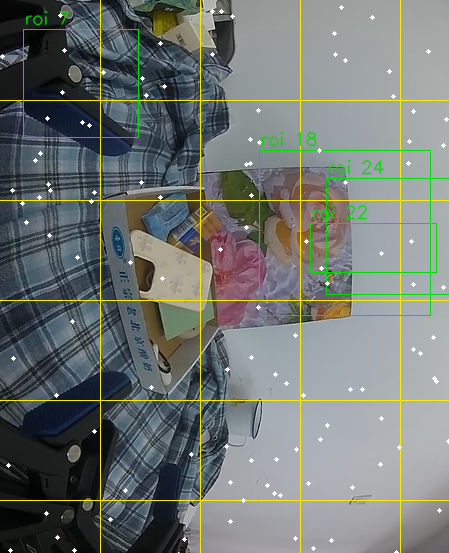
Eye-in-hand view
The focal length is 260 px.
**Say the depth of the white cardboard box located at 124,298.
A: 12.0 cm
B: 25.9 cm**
B

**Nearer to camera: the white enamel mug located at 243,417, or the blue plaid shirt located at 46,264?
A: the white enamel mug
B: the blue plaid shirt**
B

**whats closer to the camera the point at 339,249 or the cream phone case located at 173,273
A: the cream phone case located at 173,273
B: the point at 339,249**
A

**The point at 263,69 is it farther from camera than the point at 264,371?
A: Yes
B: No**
B

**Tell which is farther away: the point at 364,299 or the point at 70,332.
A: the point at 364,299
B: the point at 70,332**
A

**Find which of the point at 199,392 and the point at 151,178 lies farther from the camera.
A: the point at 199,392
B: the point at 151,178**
A

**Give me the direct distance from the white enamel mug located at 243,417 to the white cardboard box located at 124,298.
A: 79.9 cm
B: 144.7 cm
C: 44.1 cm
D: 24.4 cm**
C

